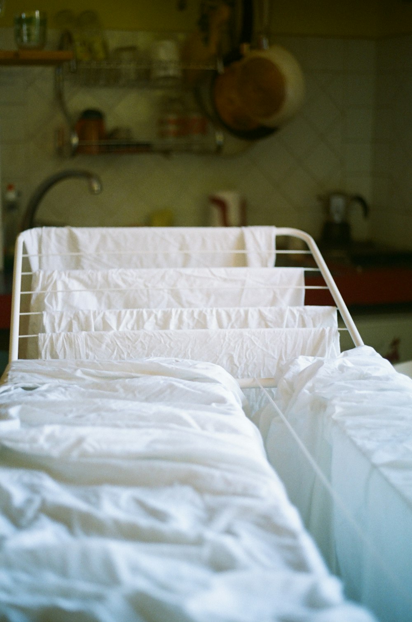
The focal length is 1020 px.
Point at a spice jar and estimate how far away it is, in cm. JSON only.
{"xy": [90, 132], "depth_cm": 271.4}
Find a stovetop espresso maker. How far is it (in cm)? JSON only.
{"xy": [339, 217], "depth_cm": 294.1}
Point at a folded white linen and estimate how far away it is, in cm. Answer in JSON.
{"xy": [199, 347], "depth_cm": 169.6}
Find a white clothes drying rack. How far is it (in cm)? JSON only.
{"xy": [242, 381], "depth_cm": 166.0}
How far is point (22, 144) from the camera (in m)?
2.768
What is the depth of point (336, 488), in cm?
146.8
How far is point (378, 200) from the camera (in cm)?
302.1
